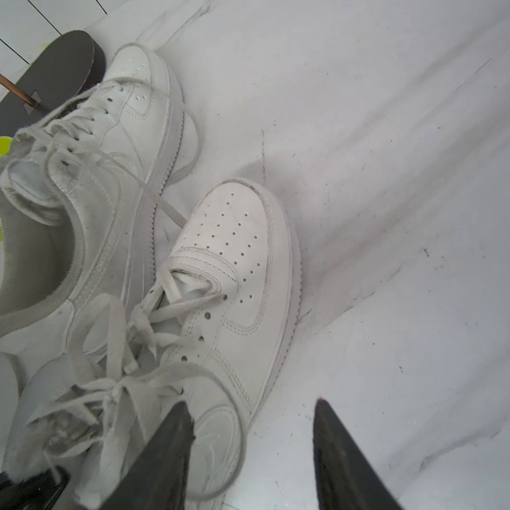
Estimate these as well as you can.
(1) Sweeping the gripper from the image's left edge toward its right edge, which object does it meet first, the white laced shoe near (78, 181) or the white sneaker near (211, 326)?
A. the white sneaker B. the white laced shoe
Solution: B. the white laced shoe
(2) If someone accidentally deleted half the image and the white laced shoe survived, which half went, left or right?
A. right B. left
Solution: A. right
